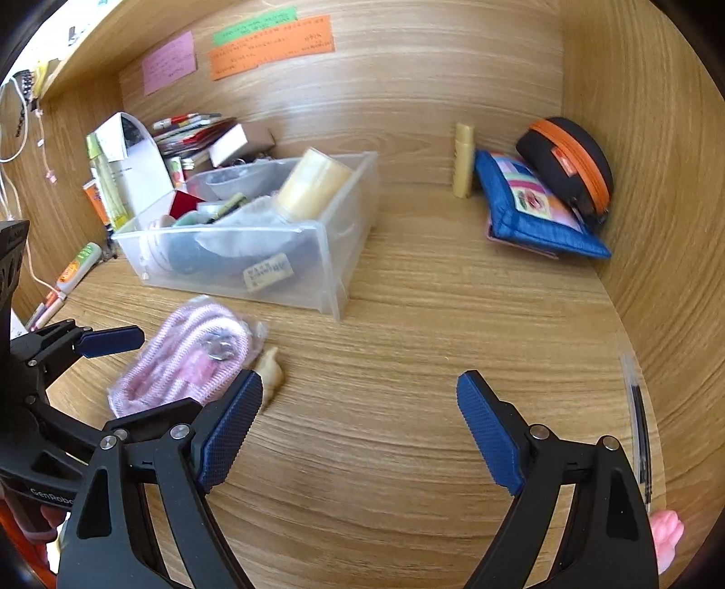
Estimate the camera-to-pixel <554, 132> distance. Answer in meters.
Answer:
Around 0.191 m.
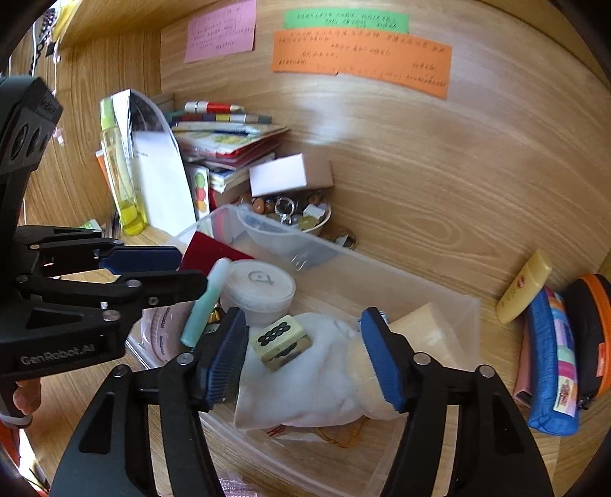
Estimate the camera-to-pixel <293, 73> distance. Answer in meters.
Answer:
Around 0.225 m.
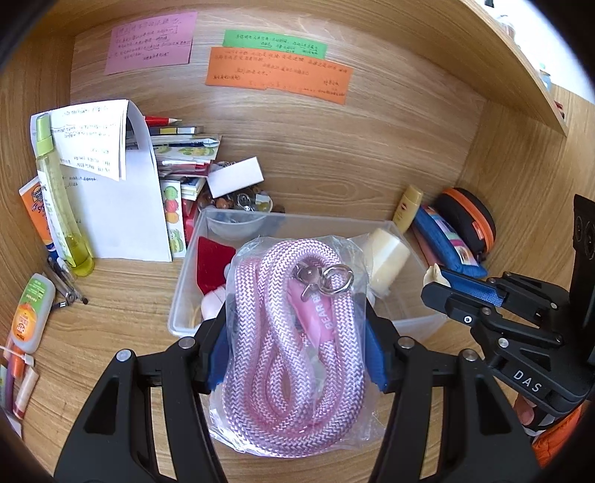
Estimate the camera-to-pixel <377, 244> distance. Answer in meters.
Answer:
Around 0.248 m.
